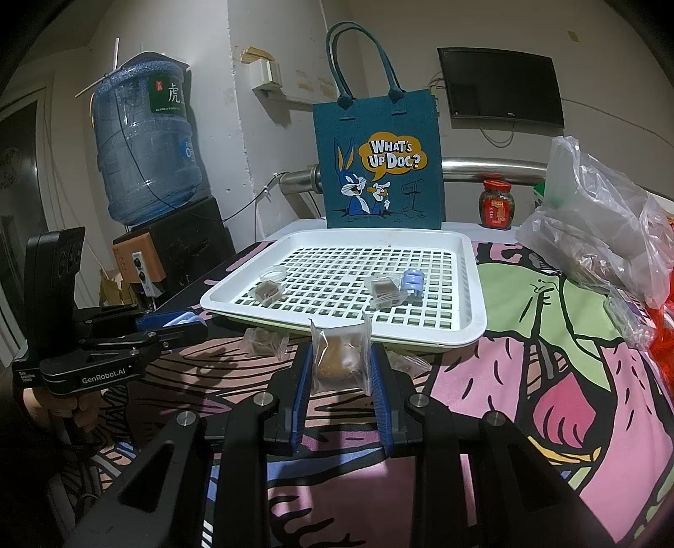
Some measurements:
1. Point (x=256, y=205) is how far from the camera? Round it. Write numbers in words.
twenty-four inches
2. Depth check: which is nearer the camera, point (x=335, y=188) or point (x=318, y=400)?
point (x=318, y=400)
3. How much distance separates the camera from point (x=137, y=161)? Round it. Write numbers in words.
fourteen inches
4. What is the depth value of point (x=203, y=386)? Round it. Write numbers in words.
eight inches
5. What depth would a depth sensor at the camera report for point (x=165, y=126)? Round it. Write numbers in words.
fifteen inches
